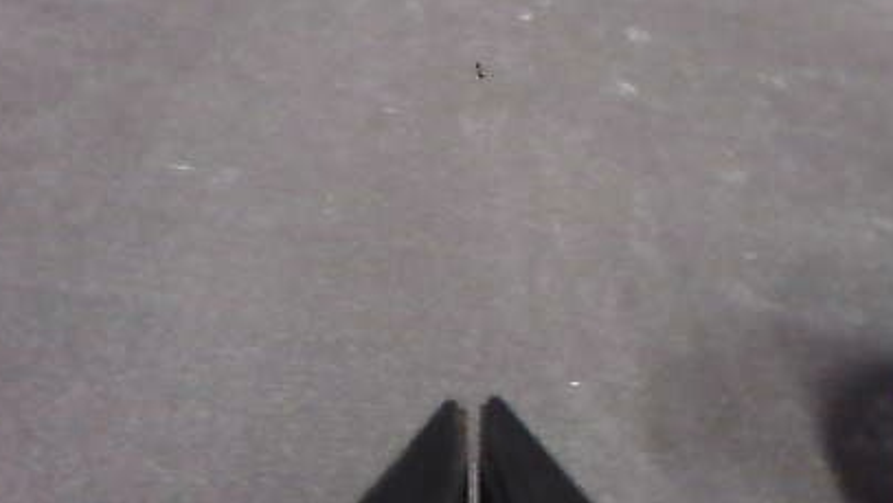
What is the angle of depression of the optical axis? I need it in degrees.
36°.
